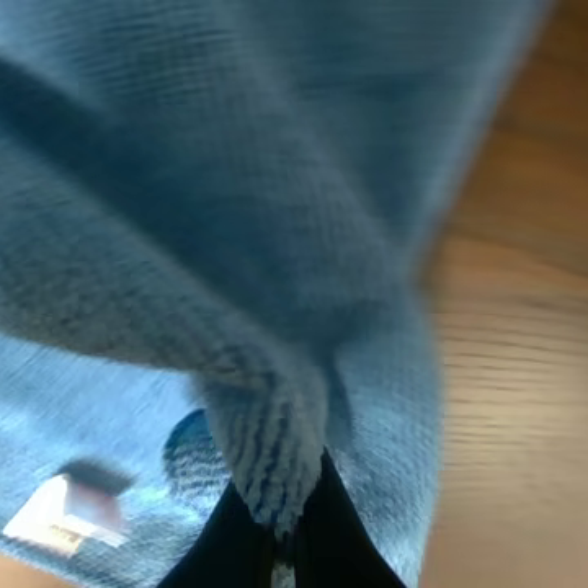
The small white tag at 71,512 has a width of 2.8 cm.
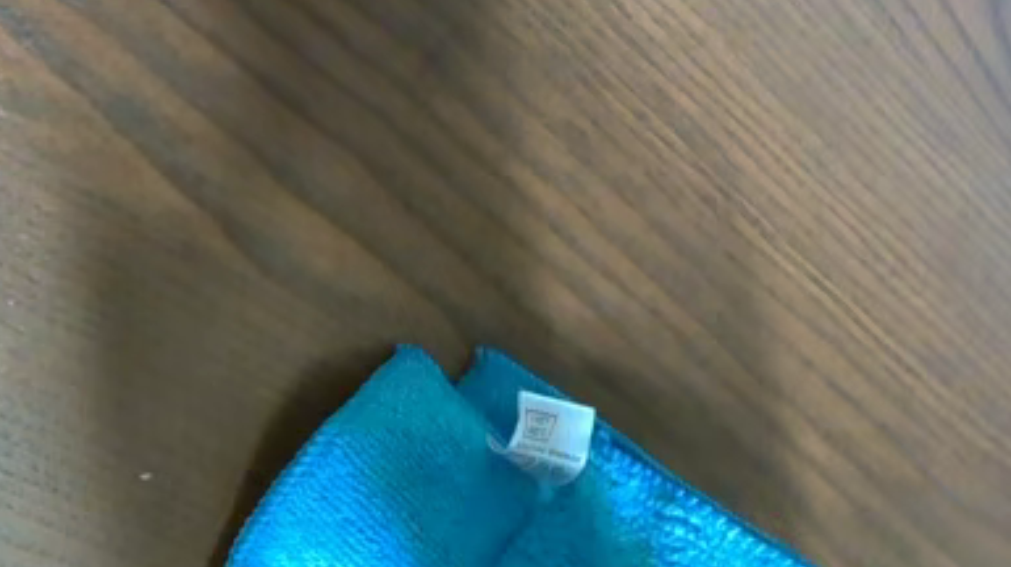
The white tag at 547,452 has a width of 1.7 cm.
